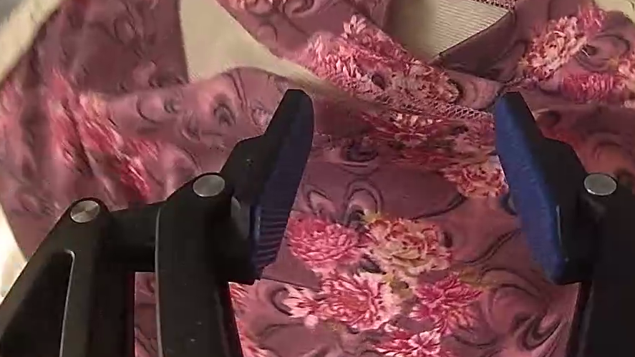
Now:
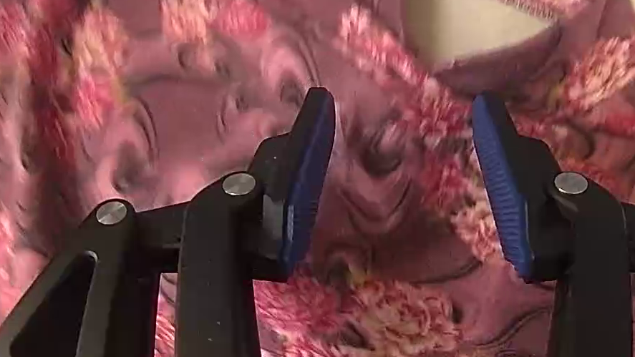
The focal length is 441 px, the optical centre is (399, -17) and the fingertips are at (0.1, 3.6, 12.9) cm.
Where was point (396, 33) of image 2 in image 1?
[389, 36]
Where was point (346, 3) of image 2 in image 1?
[347, 17]
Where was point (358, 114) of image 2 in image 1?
[364, 98]
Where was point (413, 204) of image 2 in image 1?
[409, 161]
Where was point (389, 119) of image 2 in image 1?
[387, 102]
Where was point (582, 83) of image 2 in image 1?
[542, 55]
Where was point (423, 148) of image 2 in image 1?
[416, 120]
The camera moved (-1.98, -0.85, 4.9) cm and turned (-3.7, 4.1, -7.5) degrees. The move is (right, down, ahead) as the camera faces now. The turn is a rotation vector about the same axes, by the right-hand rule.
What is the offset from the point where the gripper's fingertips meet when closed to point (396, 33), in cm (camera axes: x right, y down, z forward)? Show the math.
In image 1: (389, 36)
Lens distortion: small
With the camera's turn undone = (389, 36) rotated by (3.7, -4.1, 7.5) degrees = (353, 4)
Shift in x = 353 − 396 = -43 px
Pixels from centre = 353 − 399 = -46 px
Depth = (focal length × move right − pixels from centre × move ahead) / shift = (441 × (-1.98) − (-46) × 4.9) / (-43) = (-873.18 − (-225.4)) / (-43) = -647.78 / (-43) = 15.1 cm
Right of the camera = (x − centre x) × depth / focal length = (396 − 399) × 15.1 / 441 = -0.1 cm
Down from the camera = (y − centre y) × depth / focal length = (33 − (-17)) × 15.1 / 441 = 1.7 cm
From the fingertips = (right, down, depth) − fingertips = (-0.1, 1.7, 15.1) − (0.1, 3.6, 12.9) = (-0.2, -1.9, 2.2) cm
Between the fingers? no
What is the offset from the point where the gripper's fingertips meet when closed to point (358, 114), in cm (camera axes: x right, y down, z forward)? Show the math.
In image 1: (364, 98)
Lens distortion: small
With the camera's turn undone = (364, 98) rotated by (3.7, -4.1, 7.5) degrees = (320, 61)
Shift in y = 61 − 114 = -53 px
Pixels from centre = 61 − (-17) = 78 px
Depth = (focal length × move down − pixels from centre × move ahead) / shift = (441 × (-0.85) − 78 × 4.9) / (-53) = (-374.85 − 382.2) / (-53) = -757.05 / (-53) = 14.3 cm
Right of the camera ≈ -1.4 cm
Down from the camera ≈ 4.4 cm
From the fingertips = (right, down, depth) − fingertips = (-1.4, 4.4, 14.3) − (0.1, 3.6, 12.9) = (-1.5, 0.8, 1.4) cm
Between the fingers? maybe
